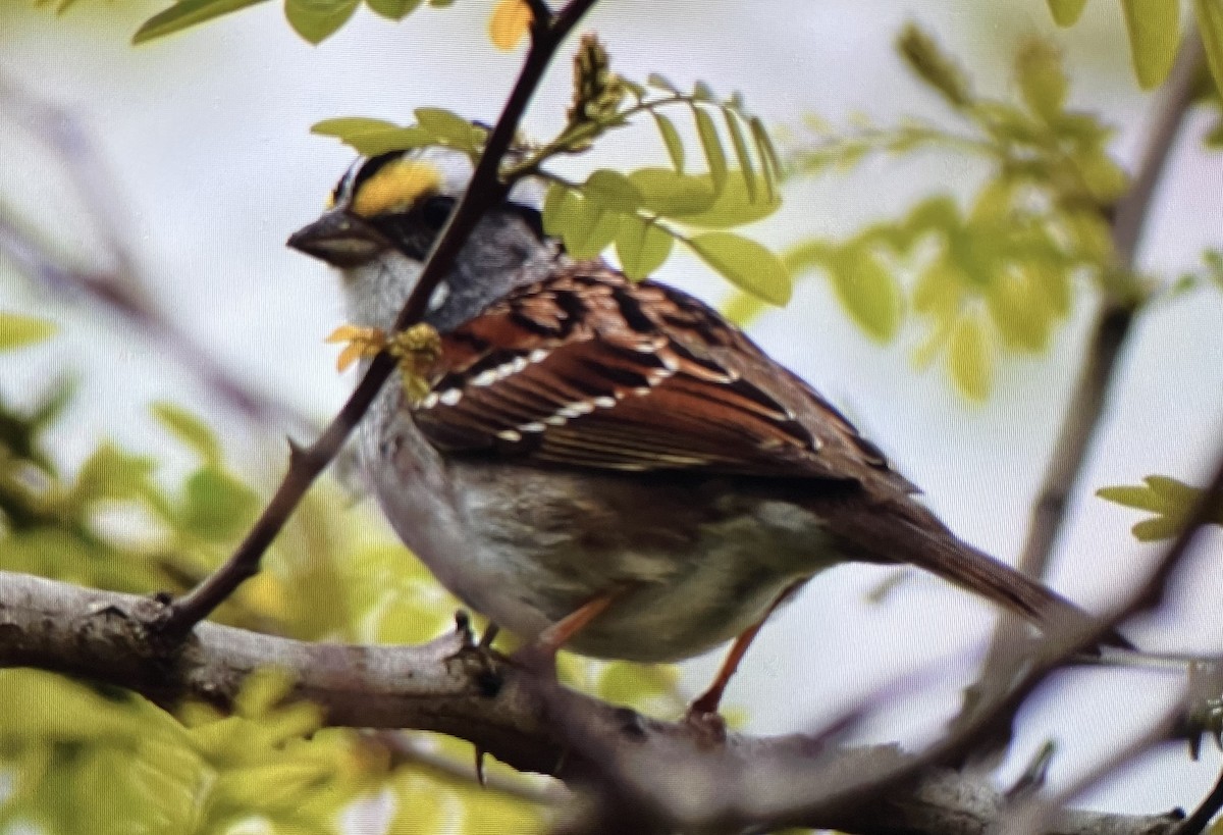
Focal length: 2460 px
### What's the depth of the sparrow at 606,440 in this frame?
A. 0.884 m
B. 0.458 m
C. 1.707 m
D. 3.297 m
B

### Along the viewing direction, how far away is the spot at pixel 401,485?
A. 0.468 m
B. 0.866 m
A

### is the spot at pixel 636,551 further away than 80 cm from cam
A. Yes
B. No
B

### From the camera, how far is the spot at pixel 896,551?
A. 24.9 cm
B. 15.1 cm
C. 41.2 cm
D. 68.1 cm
C

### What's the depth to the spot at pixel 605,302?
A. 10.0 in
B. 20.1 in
B

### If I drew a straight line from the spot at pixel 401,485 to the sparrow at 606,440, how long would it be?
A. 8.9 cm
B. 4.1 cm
B

